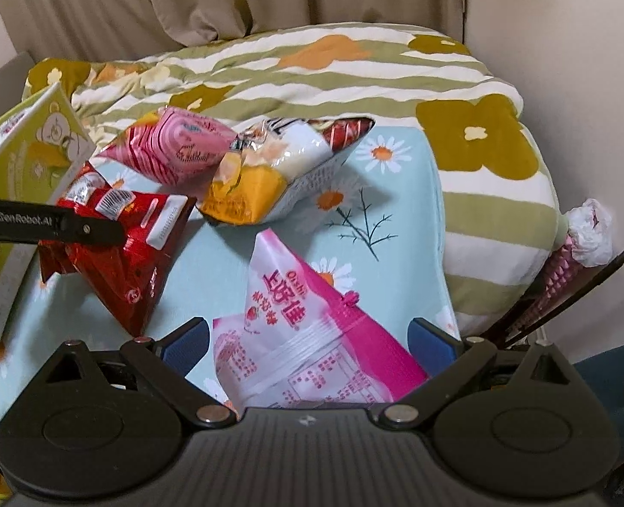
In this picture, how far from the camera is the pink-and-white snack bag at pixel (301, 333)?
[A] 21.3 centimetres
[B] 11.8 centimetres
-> B
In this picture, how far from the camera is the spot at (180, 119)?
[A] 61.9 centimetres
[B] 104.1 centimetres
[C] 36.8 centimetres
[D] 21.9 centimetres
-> D
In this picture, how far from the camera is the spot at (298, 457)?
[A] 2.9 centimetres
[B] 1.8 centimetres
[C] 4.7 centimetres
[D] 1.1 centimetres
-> C
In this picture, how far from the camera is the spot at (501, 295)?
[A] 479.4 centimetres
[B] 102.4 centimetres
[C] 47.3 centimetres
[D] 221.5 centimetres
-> C
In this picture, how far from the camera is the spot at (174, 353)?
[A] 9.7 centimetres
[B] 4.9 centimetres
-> A
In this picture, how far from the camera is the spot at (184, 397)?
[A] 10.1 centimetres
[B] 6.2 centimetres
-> B
